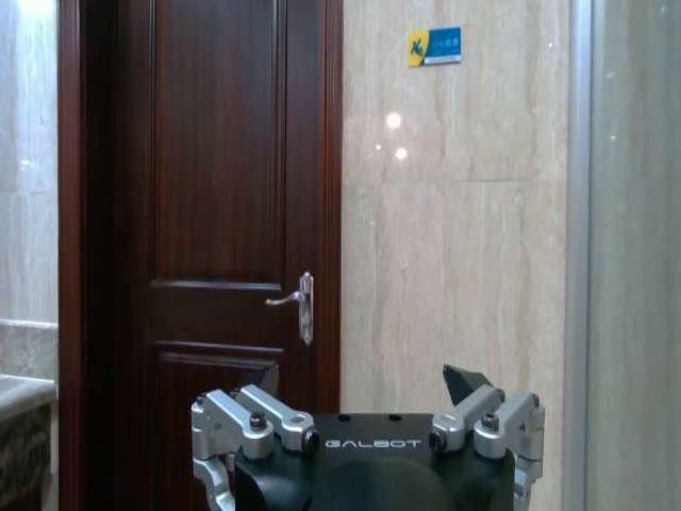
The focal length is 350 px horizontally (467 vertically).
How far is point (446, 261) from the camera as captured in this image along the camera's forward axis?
0.808m

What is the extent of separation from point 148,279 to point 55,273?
0.257 m

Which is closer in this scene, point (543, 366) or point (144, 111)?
point (543, 366)

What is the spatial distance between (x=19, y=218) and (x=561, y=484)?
1560mm

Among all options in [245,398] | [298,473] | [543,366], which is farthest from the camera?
[543,366]

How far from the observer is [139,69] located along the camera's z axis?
42.53 inches

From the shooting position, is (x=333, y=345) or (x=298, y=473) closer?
(x=298, y=473)

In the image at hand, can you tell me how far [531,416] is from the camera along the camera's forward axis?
15.6cm

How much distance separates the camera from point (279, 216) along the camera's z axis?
3.247ft

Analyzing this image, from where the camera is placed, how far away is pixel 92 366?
1.015 m

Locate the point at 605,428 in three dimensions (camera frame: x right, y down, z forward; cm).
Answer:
(53.5, 25.7, 69.5)

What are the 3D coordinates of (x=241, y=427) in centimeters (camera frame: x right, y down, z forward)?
(-3.9, 4.8, 13.1)

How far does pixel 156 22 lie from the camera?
1069 mm

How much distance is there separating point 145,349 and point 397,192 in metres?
0.851

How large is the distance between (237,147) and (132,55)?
0.430 metres

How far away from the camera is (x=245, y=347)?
3.297 feet

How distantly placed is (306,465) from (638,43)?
36.61 inches

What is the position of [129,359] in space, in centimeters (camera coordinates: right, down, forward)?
(-67.1, 23.4, 107.9)

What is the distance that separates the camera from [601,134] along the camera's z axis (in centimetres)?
71.6

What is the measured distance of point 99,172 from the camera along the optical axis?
1.034 meters

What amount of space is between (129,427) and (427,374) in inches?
36.81

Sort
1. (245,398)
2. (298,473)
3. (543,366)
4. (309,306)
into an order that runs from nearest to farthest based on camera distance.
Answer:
1. (298,473)
2. (245,398)
3. (543,366)
4. (309,306)
